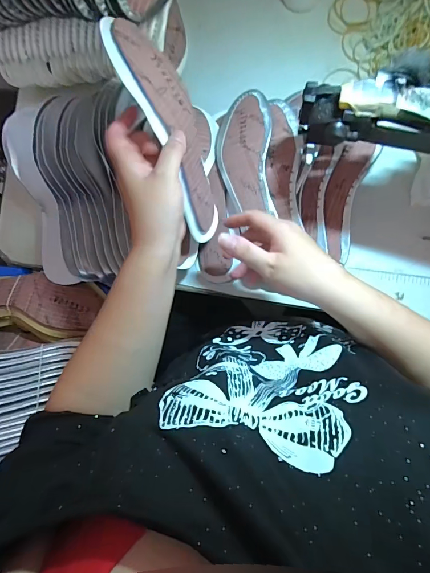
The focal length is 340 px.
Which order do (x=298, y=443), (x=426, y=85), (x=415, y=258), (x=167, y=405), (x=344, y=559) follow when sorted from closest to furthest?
(x=344, y=559)
(x=298, y=443)
(x=167, y=405)
(x=426, y=85)
(x=415, y=258)

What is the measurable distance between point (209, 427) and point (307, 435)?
61mm

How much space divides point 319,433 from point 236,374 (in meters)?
0.084

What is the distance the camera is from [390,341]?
298mm

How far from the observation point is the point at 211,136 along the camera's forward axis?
1.531 feet

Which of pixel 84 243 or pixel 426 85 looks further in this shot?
pixel 84 243

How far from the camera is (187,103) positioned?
0.361 m

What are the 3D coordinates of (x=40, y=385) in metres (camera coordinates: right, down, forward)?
(-0.227, 0.129, 0.442)

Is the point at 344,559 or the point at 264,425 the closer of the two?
the point at 344,559

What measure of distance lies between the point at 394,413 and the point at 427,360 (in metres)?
0.108

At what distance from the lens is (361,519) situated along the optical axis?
0.555 feet

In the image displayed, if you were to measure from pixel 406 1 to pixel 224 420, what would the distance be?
22.07 inches

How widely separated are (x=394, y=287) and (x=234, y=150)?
0.285m

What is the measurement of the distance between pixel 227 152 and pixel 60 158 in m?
0.220

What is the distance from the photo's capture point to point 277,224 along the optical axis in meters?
0.339

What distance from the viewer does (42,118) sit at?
429 mm

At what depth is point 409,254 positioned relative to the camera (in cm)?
46.6

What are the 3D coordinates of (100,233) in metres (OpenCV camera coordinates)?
(-0.157, -0.073, 0.466)

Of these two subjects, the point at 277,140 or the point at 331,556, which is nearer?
the point at 331,556

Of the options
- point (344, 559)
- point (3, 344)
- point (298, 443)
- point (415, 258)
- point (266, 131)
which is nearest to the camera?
point (344, 559)

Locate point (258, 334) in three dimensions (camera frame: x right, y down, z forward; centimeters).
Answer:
(5.1, 5.7, 39.8)

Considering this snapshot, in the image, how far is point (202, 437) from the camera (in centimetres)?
20.4

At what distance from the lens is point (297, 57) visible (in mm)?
483
